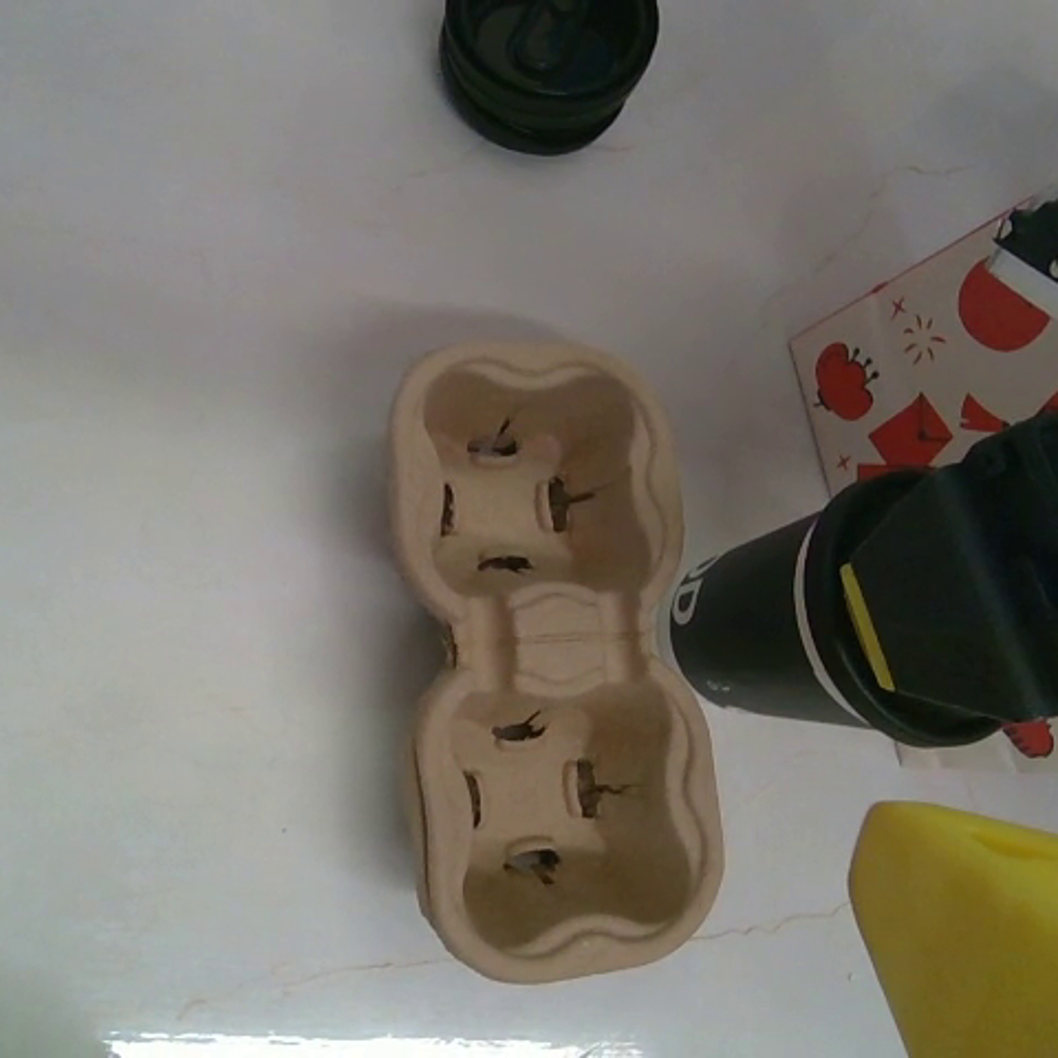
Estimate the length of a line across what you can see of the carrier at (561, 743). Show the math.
Physical size ≈ 20.9 cm
Edge pixels: (533, 344), (578, 977)
Apparent size = √((578 − 533)² + (977 − 344)²) = 635 px
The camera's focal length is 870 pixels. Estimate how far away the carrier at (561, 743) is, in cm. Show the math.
Distance from the camera = focal length × physical size / apparent size = 870 × 20.9 / 635 = 28.6 cm
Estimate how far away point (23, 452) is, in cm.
30.2
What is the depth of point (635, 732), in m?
0.308
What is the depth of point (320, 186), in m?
0.359
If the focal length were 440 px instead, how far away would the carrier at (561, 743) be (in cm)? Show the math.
Distance from the camera = focal length × physical size / apparent size = 440 × 20.9 / 635 = 14.5 cm
